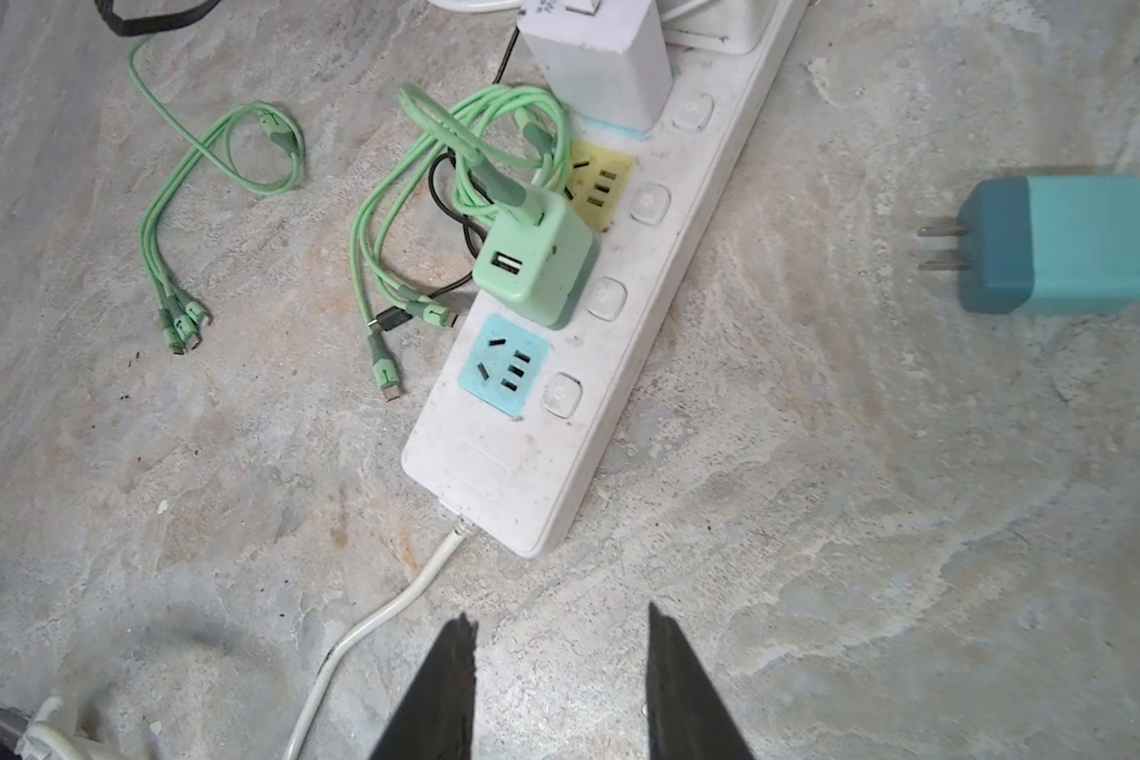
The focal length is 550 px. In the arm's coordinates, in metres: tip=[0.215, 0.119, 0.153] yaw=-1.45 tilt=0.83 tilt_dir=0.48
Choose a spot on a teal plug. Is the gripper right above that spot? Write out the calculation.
Teal plug: at (1059, 246)
Where the gripper would land: (683, 572)
Offset right in the image ≈ 0.134 m
Offset up in the image ≈ 0.100 m
Image right, in the arm's axes = (cos(yaw), sin(yaw)) = (cos(-1.45), sin(-1.45)) = (0.121, -0.993)
Image up, in the arm's axes = (-sin(yaw), cos(yaw)) = (0.993, 0.121)
Move = offset right × image right + offset up × image up = 0.134 × (0.121, -0.993) + 0.100 × (0.993, 0.121) = (0.116, -0.121) m
Target = tip + move = (0.215, 0.119) + (0.116, -0.121) = (0.331, -0.002) m
Length of the move = √(0.116² + (-0.121)²) = 0.168 m
Lined up (within 0.02 m)? 0.168 ≥ 0.02, so no
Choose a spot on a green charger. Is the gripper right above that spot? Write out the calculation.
Green charger: at (533, 258)
Where the gripper would land: (683, 572)
Offset right in the image ≈ -0.034 m
Offset up in the image ≈ 0.103 m
Image right, in the arm's axes = (cos(yaw), sin(yaw)) = (cos(-1.45), sin(-1.45)) = (0.121, -0.993)
Image up, in the arm's axes = (-sin(yaw), cos(yaw)) = (0.993, 0.121)
Move = offset right × image right + offset up × image up = -0.034 × (0.121, -0.993) + 0.103 × (0.993, 0.121) = (0.098, 0.046) m
Target = tip + move = (0.215, 0.119) + (0.098, 0.046) = (0.313, 0.165) m
Length of the move = √(0.098² + 0.046²) = 0.108 m
Lined up (within 0.02 m)? 0.108 ≥ 0.02, so no
